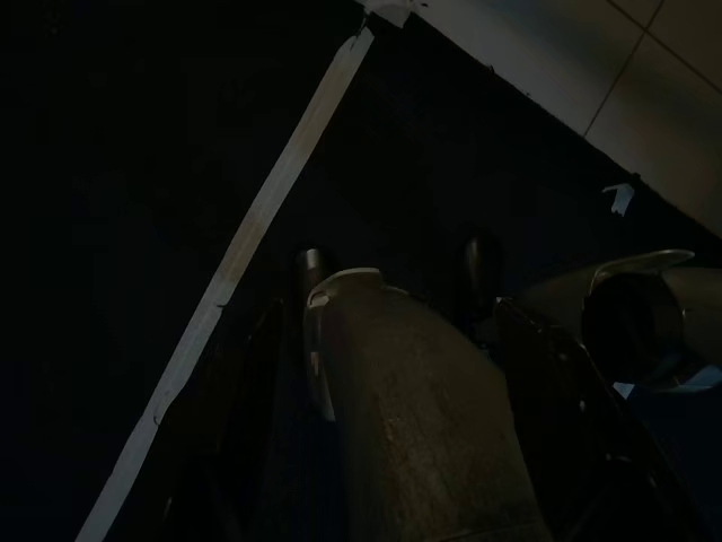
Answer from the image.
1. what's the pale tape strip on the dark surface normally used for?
marking a line or boundary
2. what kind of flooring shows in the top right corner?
It's pale tiles with dark grout lines.
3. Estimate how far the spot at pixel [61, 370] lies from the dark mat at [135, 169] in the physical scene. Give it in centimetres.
27.8
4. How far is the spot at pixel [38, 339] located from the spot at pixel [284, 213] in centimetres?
35.3
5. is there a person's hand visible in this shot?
No, there's no hand in view.
